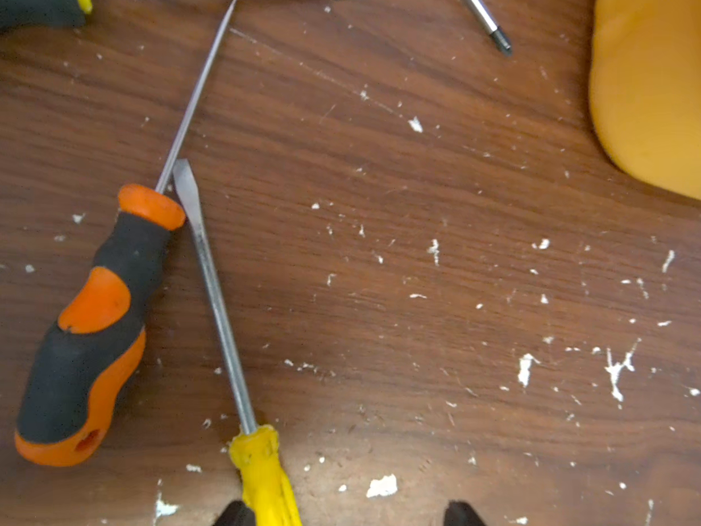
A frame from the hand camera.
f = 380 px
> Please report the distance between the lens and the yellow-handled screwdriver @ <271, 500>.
roughly 0.122 meters
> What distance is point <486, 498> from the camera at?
roughly 0.167 meters
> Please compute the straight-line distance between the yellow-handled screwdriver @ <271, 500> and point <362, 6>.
roughly 0.176 meters
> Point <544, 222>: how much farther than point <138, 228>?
roughly 0.068 meters
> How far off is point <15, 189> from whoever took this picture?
roughly 0.120 meters
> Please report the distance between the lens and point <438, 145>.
roughly 0.169 meters
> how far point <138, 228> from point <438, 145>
roughly 0.121 meters
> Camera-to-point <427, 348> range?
roughly 0.161 meters
